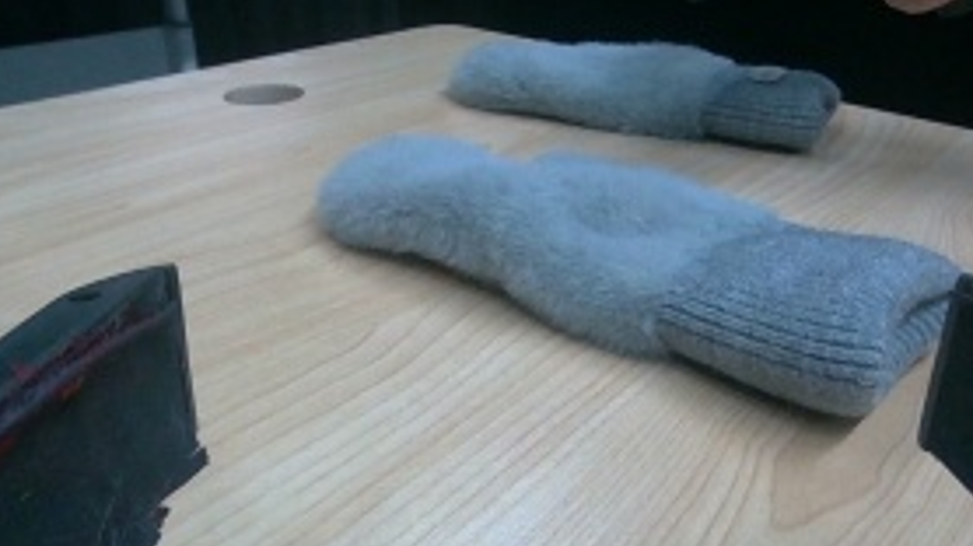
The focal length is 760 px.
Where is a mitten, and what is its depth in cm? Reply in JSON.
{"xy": [663, 89], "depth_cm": 41.2}
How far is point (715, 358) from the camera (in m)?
0.215
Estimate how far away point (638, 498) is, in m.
0.181
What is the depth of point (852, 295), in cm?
19.4
